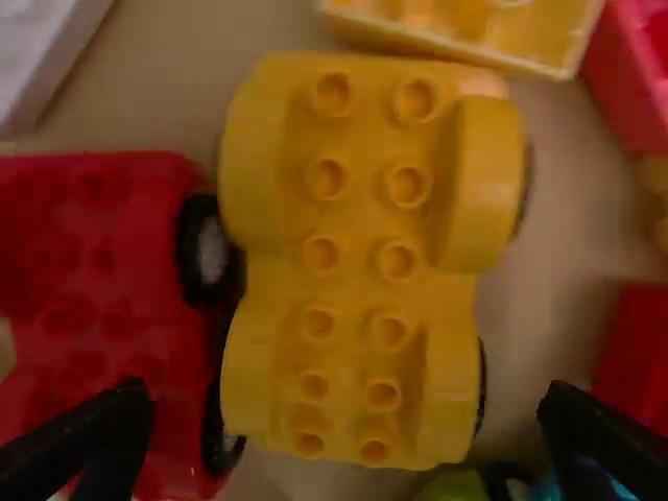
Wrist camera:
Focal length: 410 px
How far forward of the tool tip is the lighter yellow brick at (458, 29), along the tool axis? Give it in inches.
0.7 in

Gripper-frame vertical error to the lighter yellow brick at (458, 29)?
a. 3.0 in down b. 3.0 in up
b

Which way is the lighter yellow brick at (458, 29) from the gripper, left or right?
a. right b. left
a

